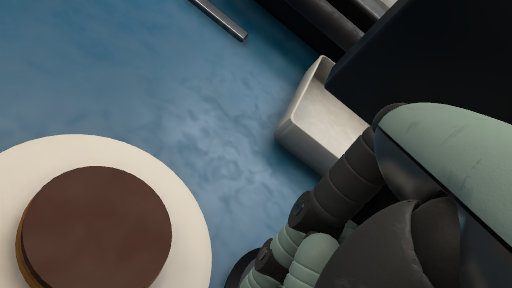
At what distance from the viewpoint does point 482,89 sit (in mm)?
181

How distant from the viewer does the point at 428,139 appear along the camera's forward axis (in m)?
0.089

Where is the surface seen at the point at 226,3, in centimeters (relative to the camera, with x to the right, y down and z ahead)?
(-4.9, -23.3, 65.3)

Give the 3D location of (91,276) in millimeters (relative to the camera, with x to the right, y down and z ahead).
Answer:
(-115, 93, 275)

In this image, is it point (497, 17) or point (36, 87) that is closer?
point (497, 17)

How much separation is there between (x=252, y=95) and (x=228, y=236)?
22.3 centimetres

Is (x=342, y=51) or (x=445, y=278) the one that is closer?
(x=445, y=278)

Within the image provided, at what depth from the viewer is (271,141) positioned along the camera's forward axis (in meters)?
0.522

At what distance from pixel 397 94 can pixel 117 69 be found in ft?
1.133

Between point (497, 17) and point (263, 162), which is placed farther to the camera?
point (263, 162)

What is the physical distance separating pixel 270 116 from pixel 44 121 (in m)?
0.285

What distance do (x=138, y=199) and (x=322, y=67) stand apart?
1.384 ft

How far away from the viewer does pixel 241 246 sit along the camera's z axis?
40.6 cm

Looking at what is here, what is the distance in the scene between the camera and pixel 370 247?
7.6 centimetres

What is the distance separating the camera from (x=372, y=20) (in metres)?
0.652

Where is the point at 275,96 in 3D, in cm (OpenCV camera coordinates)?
(2.9, -7.0, 58.2)

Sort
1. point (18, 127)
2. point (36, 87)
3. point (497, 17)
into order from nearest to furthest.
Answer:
1. point (497, 17)
2. point (18, 127)
3. point (36, 87)

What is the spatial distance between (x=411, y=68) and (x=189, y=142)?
0.301 m

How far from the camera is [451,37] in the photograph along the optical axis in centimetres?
17.2

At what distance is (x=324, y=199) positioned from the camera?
0.136 m

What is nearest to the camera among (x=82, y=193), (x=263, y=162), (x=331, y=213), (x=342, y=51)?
(x=331, y=213)

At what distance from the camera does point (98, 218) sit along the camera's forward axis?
30.0 centimetres

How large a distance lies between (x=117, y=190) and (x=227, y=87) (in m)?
0.254
